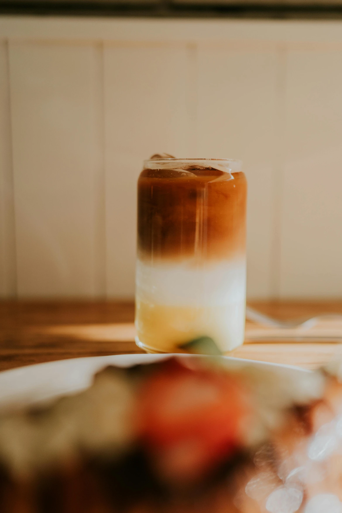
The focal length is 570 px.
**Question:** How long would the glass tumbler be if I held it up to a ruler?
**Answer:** 116 millimetres

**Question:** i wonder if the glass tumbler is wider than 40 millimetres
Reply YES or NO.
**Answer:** YES

